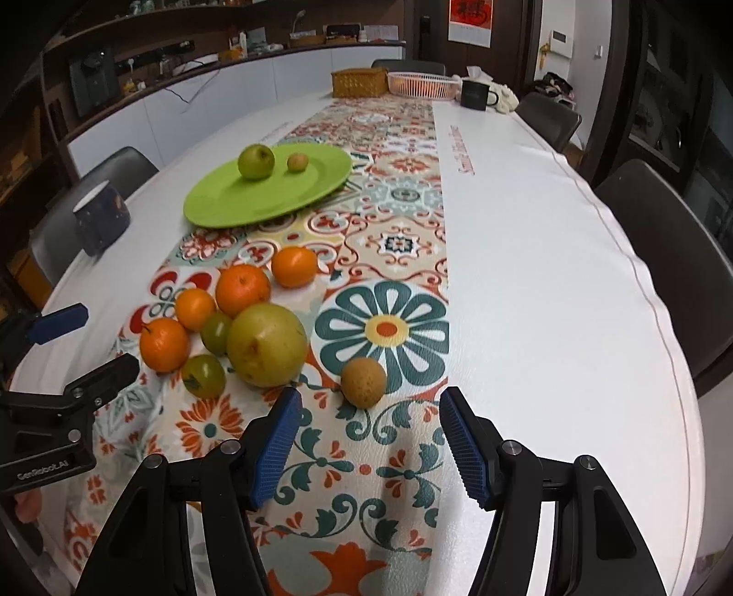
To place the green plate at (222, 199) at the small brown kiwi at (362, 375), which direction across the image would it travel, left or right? right
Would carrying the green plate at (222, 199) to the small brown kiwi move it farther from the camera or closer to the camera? closer
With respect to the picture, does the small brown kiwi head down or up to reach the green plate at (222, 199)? up
